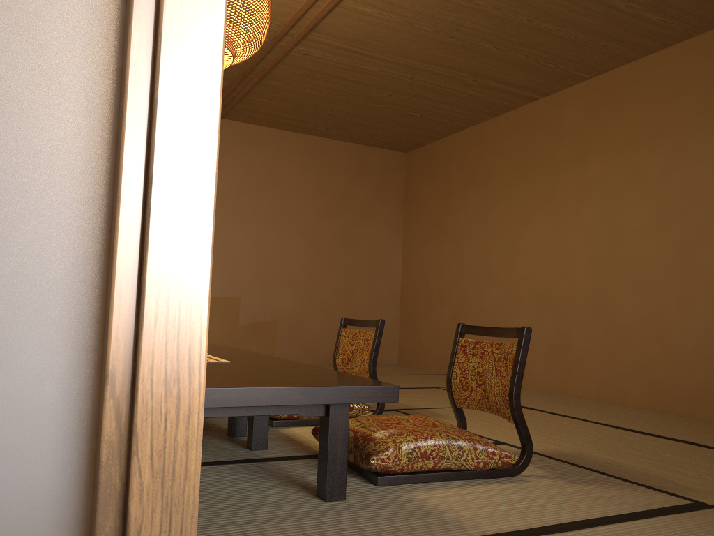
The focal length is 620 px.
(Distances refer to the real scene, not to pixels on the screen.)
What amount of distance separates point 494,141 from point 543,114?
649 millimetres

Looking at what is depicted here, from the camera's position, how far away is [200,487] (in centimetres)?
194

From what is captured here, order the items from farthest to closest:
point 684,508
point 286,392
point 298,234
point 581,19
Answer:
point 298,234 → point 581,19 → point 684,508 → point 286,392

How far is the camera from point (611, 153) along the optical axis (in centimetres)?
464

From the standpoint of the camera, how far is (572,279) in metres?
4.91

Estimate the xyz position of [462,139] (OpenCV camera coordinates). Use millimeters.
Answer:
(1081, -1435, 6324)

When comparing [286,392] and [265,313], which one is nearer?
[286,392]

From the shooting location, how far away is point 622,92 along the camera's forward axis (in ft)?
15.1

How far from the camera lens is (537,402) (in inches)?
173

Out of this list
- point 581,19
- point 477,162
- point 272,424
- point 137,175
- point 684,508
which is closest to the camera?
point 137,175

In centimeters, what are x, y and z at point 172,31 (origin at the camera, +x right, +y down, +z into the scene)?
(-7, -9, 23)

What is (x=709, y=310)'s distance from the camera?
3888 millimetres

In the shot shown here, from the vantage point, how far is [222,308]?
6243mm

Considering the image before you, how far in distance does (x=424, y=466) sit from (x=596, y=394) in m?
2.98

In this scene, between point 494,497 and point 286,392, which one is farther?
point 494,497

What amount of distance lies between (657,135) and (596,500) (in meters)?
3.18

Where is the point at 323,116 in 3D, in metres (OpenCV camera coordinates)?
(-0.33, -1.61, 6.10)

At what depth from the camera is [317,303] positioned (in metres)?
6.72

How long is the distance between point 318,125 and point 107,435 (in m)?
6.38

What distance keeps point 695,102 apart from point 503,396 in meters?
2.90

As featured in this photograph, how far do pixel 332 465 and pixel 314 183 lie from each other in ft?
16.9

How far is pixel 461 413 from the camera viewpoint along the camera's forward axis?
8.78 ft
